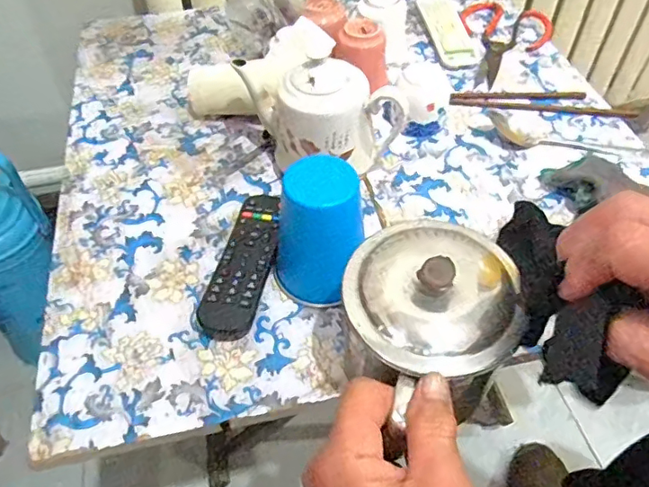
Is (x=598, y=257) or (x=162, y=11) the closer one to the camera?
(x=598, y=257)

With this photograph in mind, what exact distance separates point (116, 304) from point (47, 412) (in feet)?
0.321

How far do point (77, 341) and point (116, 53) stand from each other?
419mm

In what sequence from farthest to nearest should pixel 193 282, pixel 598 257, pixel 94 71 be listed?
1. pixel 94 71
2. pixel 193 282
3. pixel 598 257

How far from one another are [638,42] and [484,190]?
788mm

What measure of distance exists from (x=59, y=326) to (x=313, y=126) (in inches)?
10.54

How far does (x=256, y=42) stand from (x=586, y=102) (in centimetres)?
38.6

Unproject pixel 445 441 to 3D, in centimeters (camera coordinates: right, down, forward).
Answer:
(6.0, 9.8, 26.4)

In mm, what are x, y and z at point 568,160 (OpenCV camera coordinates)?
(248, -84, 545)

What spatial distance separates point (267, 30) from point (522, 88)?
0.307 m

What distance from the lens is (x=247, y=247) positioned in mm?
461

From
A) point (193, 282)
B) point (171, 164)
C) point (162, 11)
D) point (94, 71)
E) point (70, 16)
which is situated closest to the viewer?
point (193, 282)

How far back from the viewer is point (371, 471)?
260 millimetres

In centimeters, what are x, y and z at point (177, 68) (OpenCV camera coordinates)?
(-18.2, -21.6, 66.4)

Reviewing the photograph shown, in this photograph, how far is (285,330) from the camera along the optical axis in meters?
0.430

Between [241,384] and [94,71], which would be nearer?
[241,384]

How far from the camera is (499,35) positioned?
0.701 meters

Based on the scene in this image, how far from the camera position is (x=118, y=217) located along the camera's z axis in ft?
1.663

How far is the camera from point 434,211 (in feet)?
1.667

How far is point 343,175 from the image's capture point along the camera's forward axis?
0.392 metres

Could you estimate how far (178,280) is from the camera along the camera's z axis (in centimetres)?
46.2

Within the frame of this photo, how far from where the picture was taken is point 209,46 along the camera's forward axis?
2.269ft

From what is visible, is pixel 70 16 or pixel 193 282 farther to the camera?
pixel 70 16
